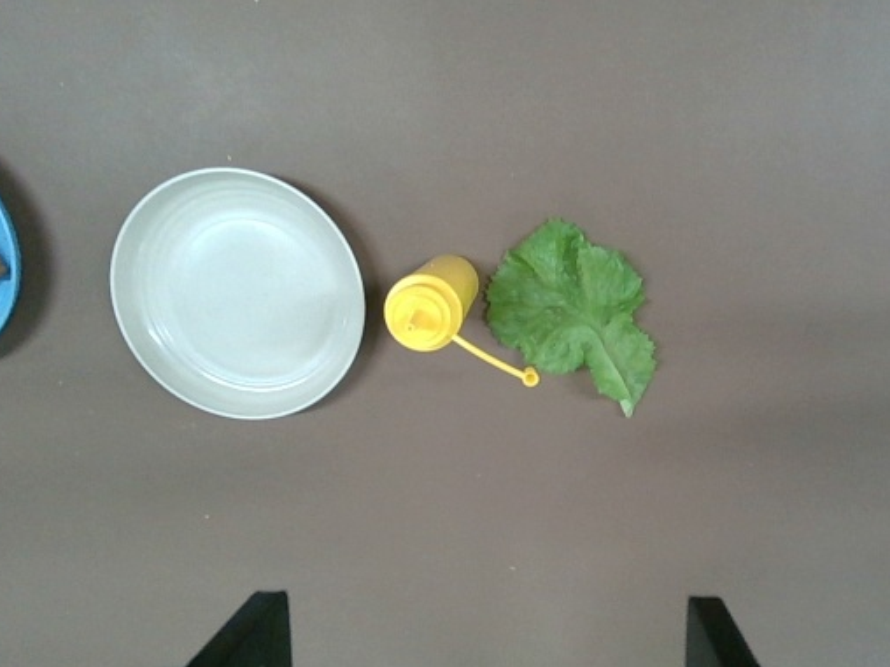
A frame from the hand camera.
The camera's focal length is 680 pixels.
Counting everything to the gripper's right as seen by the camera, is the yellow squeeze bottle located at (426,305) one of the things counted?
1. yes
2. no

2

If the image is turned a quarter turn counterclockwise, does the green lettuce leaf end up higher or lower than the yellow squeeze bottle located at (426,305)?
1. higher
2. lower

1

